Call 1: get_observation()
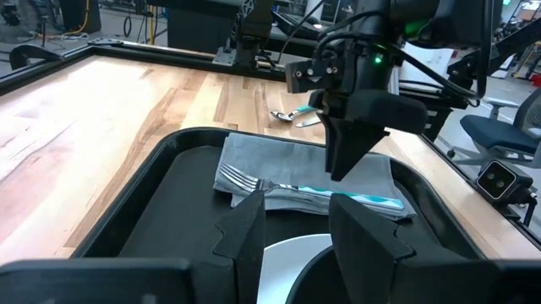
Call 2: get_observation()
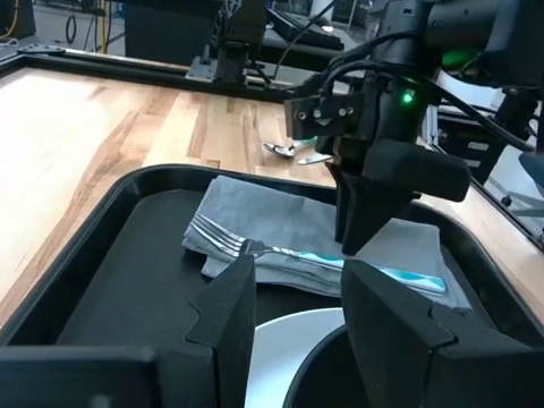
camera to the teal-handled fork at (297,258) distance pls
Close to 31.3 cm.

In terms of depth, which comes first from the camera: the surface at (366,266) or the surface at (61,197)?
The surface at (366,266) is closest.

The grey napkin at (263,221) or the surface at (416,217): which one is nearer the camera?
The grey napkin at (263,221) is closest.

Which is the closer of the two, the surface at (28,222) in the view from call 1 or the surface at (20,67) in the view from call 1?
Should be the surface at (28,222) in the view from call 1.

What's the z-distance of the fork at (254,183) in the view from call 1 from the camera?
About 32.1 cm from the camera.

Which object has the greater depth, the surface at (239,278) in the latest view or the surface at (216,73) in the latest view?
The surface at (216,73) in the latest view is more distant.

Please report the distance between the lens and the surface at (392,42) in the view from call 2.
Approximately 28.7 cm.

